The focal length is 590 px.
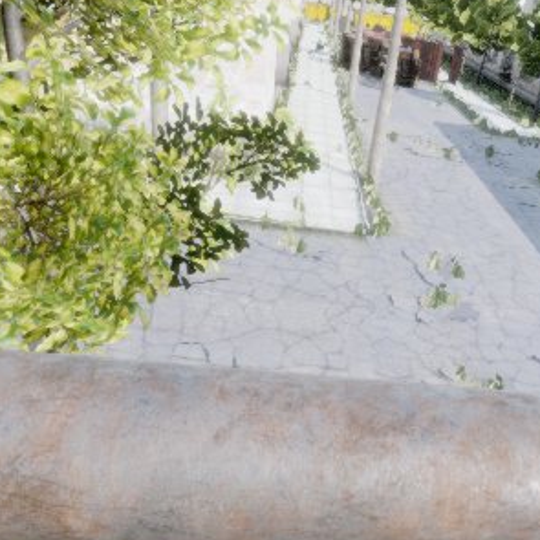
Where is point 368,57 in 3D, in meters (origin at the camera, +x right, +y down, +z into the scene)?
(8.40, -17.39, 48.19)

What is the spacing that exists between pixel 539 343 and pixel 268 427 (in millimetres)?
12450

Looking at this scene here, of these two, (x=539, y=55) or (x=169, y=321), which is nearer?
(x=169, y=321)

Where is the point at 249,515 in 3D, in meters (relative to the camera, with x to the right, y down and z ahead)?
(-0.05, 0.71, 1.68)

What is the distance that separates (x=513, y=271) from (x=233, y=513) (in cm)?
1590

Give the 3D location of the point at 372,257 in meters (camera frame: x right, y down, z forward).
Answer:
(2.91, -0.34, 15.97)

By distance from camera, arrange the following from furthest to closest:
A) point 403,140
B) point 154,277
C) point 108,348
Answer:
1. point 403,140
2. point 108,348
3. point 154,277

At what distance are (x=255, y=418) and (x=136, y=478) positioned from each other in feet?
1.18

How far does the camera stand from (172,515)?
1.69 metres

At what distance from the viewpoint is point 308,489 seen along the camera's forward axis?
167cm

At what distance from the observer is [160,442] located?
1704mm

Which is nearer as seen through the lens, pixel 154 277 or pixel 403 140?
pixel 154 277

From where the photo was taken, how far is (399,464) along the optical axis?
1.68 meters

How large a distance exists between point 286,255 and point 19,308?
39.1 feet

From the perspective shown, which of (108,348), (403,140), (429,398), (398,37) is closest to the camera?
(429,398)

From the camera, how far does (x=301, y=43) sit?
6440cm

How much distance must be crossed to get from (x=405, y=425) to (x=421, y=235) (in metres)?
16.7

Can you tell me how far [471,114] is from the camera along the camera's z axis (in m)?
37.4

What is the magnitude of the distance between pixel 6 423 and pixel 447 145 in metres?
29.8

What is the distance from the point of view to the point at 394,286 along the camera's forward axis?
14.5 metres

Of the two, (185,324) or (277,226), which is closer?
(185,324)

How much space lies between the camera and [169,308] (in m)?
12.8

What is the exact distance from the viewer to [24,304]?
3.90m
